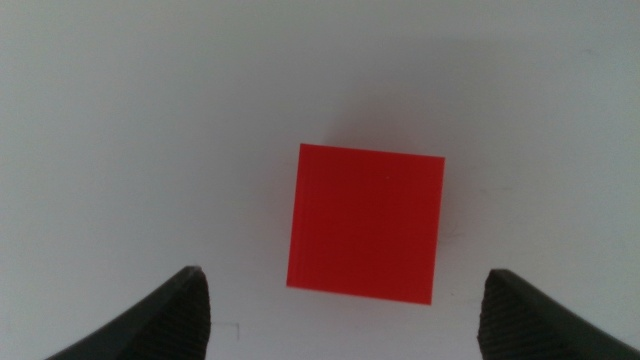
Question: tcp to the red cube at pixel (365, 223) along the approach axis, how far
[cm]
Answer: 4.0 centimetres in the pointing direction.

Question: In the wrist view, how should the gripper be shifted to sit in line with the red cube at pixel (365, 223), in cm?
Answer: 0.9 centimetres right and 0.3 centimetres up, roughly.

